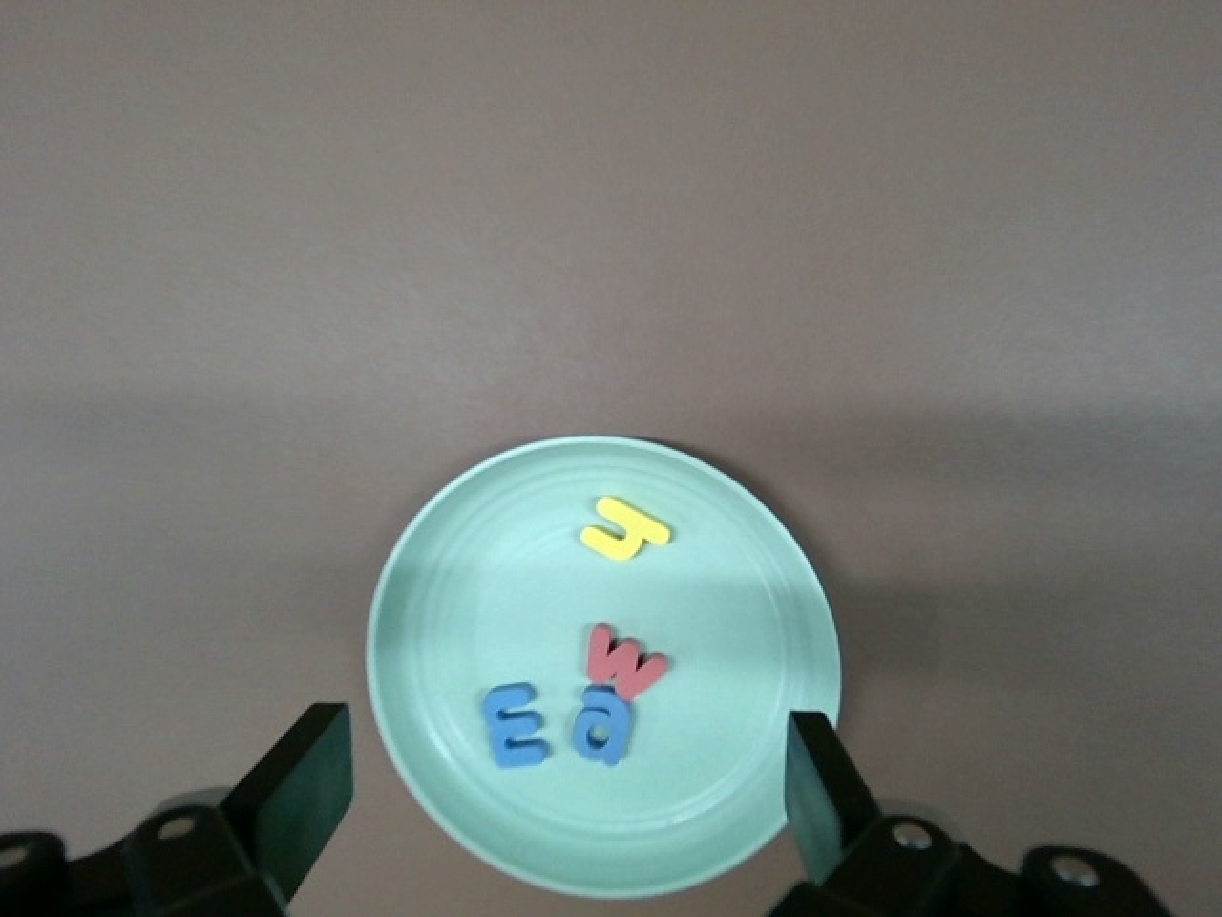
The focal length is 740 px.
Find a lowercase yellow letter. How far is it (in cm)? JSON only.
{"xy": [629, 530], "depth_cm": 31.7}
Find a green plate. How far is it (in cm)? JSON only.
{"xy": [411, 575], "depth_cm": 32.4}
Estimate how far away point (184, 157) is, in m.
0.335
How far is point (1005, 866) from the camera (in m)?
0.320
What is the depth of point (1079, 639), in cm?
30.6
